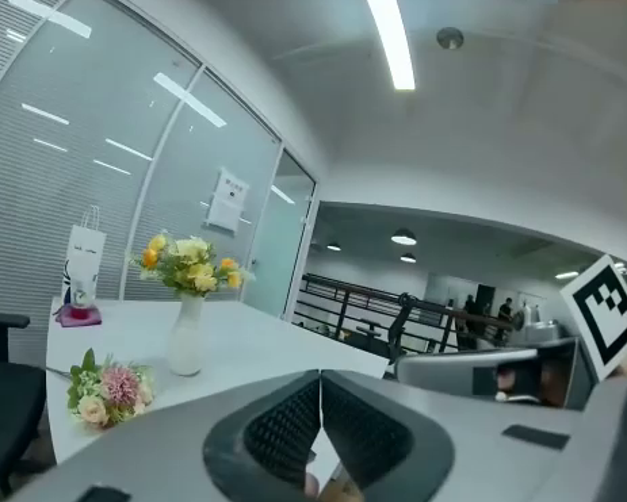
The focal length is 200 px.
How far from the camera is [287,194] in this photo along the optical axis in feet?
8.336

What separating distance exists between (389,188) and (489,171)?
1421 millimetres

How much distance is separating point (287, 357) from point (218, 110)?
74.09 inches

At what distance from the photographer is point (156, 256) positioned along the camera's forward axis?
0.347 meters

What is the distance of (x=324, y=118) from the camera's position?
2.869 metres

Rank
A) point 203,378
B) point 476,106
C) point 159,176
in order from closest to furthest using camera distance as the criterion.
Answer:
point 203,378 < point 159,176 < point 476,106

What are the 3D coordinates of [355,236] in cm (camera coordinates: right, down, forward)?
(113.6, -41.2, 547.6)

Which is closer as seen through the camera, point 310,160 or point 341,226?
point 310,160

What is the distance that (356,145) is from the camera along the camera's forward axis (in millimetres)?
3116

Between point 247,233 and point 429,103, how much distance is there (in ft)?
11.261

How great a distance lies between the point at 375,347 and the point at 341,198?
2.113m

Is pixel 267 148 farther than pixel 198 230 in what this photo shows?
Yes

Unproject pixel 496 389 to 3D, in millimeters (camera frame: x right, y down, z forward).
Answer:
(115, 85, 84)

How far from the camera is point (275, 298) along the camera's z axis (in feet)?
9.164

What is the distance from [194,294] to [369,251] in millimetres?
5144

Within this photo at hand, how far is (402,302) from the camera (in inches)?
75.84

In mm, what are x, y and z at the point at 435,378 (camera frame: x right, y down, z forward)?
(82, 84, 109)

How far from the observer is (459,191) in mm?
2301

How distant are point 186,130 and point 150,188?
508 mm

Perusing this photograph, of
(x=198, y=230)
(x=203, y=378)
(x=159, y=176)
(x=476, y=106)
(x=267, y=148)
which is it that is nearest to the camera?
(x=203, y=378)

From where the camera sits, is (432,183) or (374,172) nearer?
(432,183)

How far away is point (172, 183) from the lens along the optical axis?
1.274 m

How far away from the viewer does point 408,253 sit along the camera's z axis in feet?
15.822
